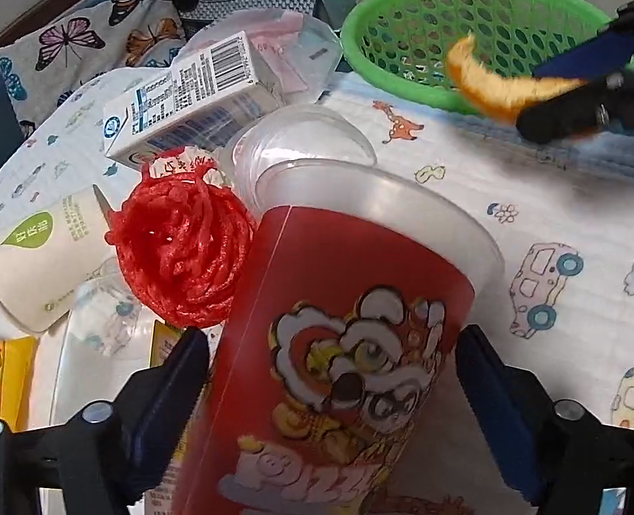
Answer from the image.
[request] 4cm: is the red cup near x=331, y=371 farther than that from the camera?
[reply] Yes.
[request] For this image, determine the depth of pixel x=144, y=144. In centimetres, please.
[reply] Roughly 21.5cm.
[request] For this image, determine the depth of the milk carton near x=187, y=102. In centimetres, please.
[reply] Roughly 20.4cm.
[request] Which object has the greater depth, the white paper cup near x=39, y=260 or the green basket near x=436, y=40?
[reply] The green basket.
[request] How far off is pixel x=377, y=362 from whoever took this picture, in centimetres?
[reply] Roughly 9.2cm.
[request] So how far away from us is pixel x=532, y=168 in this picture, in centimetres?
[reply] Roughly 19.3cm.
